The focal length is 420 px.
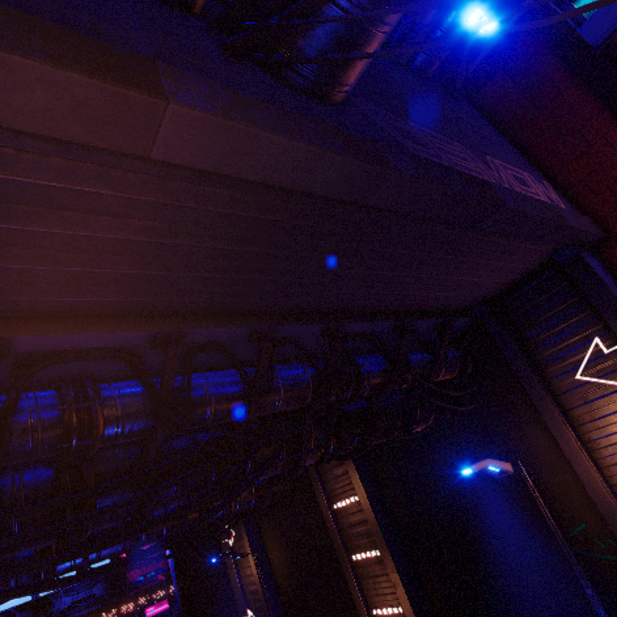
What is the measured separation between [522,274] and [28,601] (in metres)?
35.7

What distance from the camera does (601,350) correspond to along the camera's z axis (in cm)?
877

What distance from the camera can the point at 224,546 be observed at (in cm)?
2105

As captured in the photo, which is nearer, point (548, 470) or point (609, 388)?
point (609, 388)

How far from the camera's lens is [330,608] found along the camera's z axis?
15.7 metres

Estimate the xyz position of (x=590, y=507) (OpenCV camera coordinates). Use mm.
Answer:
(6213, 4425, 9361)

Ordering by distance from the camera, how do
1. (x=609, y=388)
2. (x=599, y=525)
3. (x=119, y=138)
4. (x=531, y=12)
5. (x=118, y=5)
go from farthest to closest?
(x=531, y=12), (x=599, y=525), (x=609, y=388), (x=118, y=5), (x=119, y=138)

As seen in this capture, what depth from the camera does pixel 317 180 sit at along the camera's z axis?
4238mm

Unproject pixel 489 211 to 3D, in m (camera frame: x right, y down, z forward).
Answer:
(2.57, -1.37, 6.18)

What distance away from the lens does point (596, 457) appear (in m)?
8.79

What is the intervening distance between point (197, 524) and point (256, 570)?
15.1 m

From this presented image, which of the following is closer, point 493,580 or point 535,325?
point 535,325

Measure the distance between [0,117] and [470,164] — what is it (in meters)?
6.39

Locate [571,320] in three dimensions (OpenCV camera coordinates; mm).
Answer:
(5598, 272, 9189)

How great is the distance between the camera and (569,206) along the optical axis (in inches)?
369

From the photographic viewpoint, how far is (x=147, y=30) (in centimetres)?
368

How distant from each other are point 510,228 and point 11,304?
6976 mm

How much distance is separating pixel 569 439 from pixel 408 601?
7.08 meters

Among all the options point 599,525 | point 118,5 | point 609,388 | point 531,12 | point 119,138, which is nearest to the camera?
point 119,138

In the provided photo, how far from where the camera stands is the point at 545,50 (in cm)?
1033

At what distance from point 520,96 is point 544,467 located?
9.01 m

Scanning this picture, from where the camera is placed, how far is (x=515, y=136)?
35.5ft

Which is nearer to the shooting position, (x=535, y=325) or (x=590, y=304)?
(x=590, y=304)
